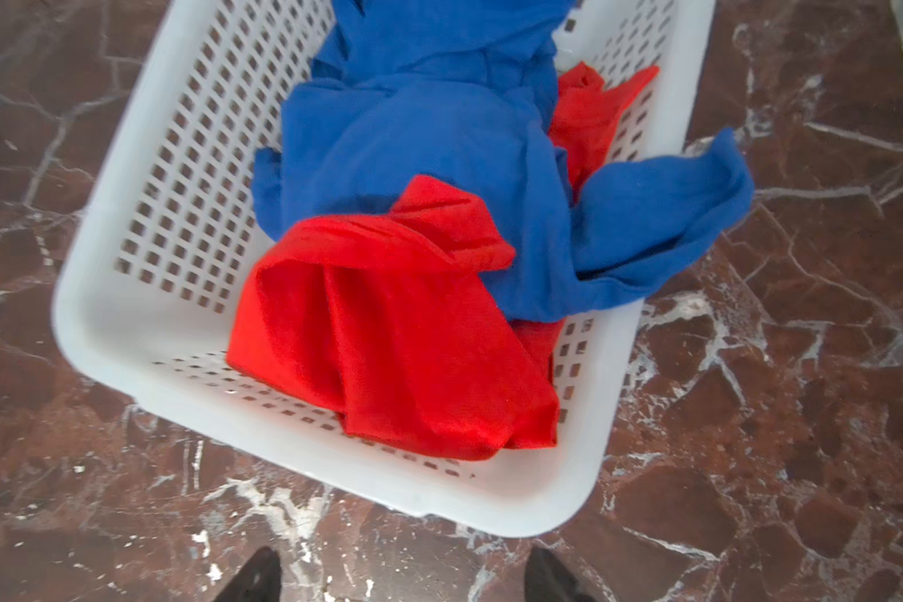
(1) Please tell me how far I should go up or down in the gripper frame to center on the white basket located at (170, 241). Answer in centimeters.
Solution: Up: 3.8 centimeters
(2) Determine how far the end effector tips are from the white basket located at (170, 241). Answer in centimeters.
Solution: About 21.0 centimeters
